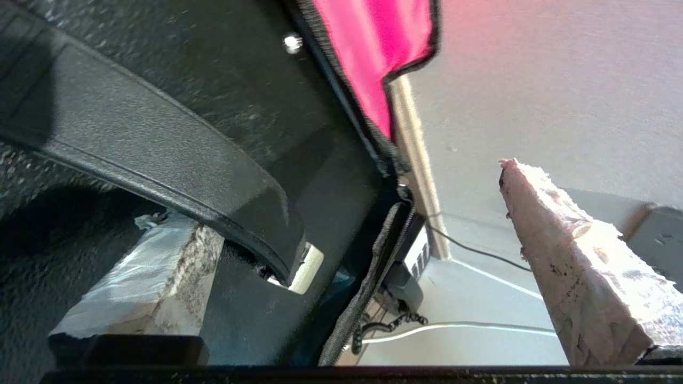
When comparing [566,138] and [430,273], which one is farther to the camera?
[430,273]

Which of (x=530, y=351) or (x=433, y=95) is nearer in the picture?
(x=433, y=95)

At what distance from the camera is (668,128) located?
27.2 cm

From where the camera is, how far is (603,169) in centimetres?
34.0

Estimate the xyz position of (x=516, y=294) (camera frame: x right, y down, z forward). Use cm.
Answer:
(37.1, 21.1, 71.7)

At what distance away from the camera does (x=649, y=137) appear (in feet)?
0.944

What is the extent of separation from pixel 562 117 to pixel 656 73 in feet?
0.252

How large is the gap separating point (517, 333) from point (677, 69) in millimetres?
584

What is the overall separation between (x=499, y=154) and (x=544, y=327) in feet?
1.496

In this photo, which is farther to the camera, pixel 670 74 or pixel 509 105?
pixel 509 105

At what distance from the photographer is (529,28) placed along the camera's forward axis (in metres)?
0.268

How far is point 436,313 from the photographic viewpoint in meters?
0.754

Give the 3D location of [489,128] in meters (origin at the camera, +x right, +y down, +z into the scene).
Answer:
(0.165, -0.074, 0.380)

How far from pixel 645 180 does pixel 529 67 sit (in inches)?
6.46

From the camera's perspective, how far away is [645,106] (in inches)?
10.53

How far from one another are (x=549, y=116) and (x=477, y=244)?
1.207 feet

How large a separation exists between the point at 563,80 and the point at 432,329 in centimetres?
59.7

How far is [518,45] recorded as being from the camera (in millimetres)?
283

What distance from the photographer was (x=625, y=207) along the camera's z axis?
14.23 inches

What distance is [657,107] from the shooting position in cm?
26.3

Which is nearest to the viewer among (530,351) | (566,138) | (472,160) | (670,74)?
(670,74)

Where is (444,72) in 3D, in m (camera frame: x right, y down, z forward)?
(0.106, -0.125, 0.348)

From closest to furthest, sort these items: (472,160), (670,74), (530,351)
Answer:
(670,74) < (472,160) < (530,351)
